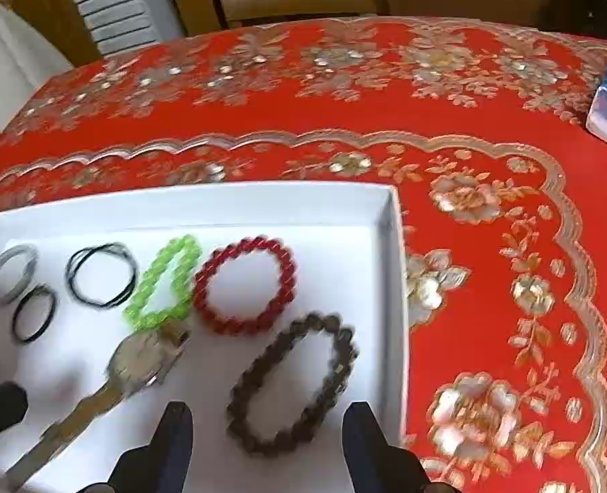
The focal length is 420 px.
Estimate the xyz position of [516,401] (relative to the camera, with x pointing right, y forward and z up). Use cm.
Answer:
(11.1, 18.4, -7.4)

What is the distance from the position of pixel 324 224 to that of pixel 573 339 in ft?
0.551

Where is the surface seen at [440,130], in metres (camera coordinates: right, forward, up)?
(0.110, 0.316, 0.095)

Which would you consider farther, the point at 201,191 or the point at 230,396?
the point at 201,191

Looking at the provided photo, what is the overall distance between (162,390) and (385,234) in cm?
16.0

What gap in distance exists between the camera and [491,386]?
0.628 ft

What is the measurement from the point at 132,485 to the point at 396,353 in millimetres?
138

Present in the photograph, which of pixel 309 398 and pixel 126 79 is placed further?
pixel 126 79

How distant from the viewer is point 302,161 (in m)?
0.311

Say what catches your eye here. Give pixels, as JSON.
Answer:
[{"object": "red bead bracelet", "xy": [247, 289]}, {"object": "green bead bracelet", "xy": [162, 286]}, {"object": "gold-band watch", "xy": [141, 362]}, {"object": "dark bead bracelet", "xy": [290, 383]}, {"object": "white tray", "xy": [392, 301]}]

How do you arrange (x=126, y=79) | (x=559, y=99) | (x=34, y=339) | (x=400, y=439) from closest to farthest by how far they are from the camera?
1. (x=400, y=439)
2. (x=34, y=339)
3. (x=559, y=99)
4. (x=126, y=79)

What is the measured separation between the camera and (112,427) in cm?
19.8

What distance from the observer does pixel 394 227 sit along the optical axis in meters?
0.226

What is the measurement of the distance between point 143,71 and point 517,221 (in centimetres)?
45.0

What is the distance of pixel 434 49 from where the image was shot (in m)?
0.405

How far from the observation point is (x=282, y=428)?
0.190 meters

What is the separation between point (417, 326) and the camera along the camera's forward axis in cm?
21.8

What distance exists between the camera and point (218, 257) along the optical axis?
255 mm
